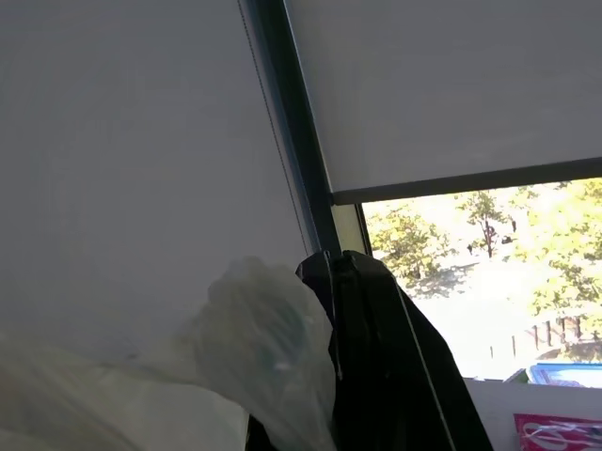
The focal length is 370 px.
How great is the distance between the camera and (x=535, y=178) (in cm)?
68.0

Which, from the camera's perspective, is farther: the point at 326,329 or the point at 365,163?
the point at 365,163

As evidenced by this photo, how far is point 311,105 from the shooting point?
0.778 metres

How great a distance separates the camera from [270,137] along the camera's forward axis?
76.6 cm

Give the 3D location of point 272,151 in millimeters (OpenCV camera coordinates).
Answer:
(-50, -155, 771)

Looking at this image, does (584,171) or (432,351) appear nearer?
(432,351)

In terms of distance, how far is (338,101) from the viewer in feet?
2.481

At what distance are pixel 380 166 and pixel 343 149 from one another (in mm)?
86

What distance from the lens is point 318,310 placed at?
69mm

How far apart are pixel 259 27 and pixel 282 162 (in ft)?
0.874

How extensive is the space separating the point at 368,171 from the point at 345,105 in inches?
5.68

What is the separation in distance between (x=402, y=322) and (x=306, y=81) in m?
0.762

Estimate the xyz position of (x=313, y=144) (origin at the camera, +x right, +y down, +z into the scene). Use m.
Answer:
(0.037, -0.175, 0.793)

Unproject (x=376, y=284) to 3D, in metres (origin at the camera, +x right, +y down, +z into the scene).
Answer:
(0.016, 0.012, 0.075)

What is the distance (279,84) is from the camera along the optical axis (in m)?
0.767

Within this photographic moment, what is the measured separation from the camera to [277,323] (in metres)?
0.068

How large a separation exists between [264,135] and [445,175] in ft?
1.216

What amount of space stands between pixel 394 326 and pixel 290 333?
0.019 metres

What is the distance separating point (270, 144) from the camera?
2.510ft

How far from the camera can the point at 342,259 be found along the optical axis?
3.35 inches

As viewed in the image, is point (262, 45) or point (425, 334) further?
point (262, 45)
